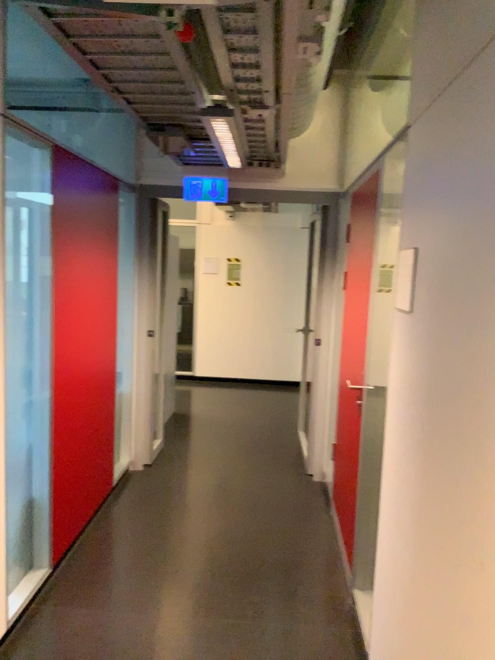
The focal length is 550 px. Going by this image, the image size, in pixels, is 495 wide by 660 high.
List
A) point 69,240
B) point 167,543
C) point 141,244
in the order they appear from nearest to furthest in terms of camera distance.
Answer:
1. point 69,240
2. point 167,543
3. point 141,244

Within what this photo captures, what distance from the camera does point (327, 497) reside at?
3438mm

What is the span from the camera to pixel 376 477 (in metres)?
2.56

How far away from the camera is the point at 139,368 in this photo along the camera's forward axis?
13.5 ft

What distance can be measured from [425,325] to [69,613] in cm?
207

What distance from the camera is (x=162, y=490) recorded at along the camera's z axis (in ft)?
12.8

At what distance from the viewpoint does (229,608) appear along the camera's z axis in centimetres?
261

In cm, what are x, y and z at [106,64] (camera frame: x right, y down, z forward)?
(-50, -92, 197)

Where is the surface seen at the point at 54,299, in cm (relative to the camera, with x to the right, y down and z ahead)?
(-94, -12, 270)

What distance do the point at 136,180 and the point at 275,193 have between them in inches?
40.6

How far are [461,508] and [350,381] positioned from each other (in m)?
2.05

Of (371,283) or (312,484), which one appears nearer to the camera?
(371,283)

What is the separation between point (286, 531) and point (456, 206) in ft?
8.31

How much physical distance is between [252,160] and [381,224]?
1.19m

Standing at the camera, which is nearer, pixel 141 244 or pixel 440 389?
pixel 440 389

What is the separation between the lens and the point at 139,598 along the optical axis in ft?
8.72

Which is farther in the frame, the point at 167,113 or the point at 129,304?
the point at 129,304

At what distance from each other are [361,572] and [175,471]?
6.45 feet

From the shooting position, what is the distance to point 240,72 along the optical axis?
1954mm

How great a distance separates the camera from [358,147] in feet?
13.0

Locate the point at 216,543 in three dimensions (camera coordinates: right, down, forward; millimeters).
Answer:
(-173, 1277, 3184)

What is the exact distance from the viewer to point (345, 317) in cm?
370

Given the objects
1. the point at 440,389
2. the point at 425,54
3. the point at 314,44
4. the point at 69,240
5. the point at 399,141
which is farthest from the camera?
the point at 69,240
